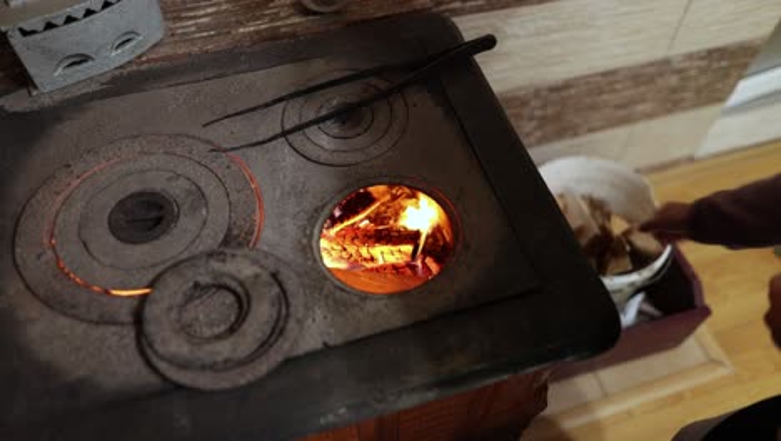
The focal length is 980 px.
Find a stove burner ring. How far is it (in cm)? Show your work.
Position in the image: (131, 223)
Edges: (20, 271), (247, 169)
Apparent size = √((247 - 20)² + (271 - 169)²) = 249 px
True size ≈ 30.0 cm
Depth = focal length × true size / apparent size = 980 × 30.0 / 249 = 118.1 cm
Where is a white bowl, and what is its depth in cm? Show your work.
Position in the image: (618, 202)
Edges: (581, 157), (655, 281)
Apparent size = √((655 - 581)² + (281 - 157)²) = 144 px
True size ≈ 25.3 cm
Depth = focal length × true size / apparent size = 980 × 25.3 / 144 = 172.2 cm
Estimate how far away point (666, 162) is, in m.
1.948
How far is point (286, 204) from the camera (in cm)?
119.3
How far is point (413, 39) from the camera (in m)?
1.322
